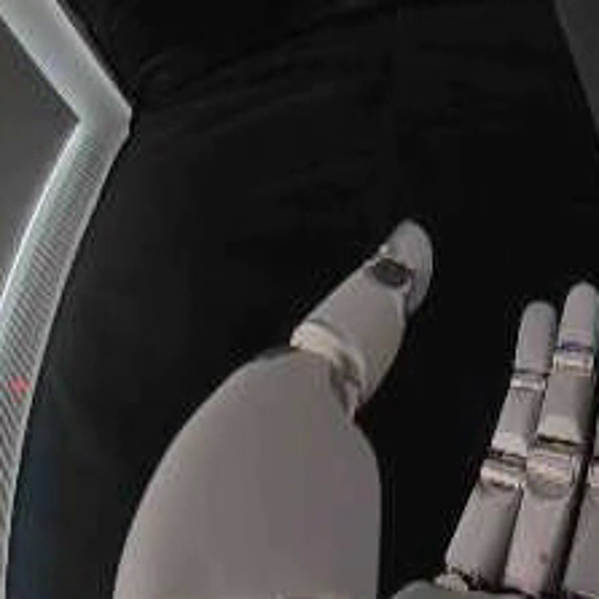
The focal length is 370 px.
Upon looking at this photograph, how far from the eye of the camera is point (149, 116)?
1.78 metres

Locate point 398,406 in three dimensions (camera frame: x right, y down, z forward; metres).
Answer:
(0.157, 0.138, 0.563)

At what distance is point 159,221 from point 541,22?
52.08 inches

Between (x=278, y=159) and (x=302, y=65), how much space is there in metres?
0.38

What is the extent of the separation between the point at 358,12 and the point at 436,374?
1.14 meters

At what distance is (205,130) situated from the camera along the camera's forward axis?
1.39 meters

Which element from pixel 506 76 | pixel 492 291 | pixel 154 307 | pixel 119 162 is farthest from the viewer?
pixel 119 162

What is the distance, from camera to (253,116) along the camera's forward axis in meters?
1.26

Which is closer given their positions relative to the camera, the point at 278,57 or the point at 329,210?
the point at 329,210

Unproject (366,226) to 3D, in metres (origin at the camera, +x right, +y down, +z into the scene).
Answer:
(0.145, -0.132, 0.815)

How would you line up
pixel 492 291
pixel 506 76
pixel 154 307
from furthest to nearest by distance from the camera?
pixel 154 307, pixel 506 76, pixel 492 291

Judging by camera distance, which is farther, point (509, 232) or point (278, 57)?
point (278, 57)

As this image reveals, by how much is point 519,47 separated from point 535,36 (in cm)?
6.8

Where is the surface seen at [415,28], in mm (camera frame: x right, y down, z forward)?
(317, -724, 1058)

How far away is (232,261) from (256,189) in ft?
0.64

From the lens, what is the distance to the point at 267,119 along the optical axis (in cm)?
120.6

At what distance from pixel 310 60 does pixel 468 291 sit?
0.96 metres

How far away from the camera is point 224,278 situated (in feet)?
3.24

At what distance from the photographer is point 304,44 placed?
1.31m

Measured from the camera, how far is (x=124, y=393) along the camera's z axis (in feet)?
3.35

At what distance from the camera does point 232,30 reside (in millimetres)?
1407

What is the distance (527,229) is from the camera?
61.6cm
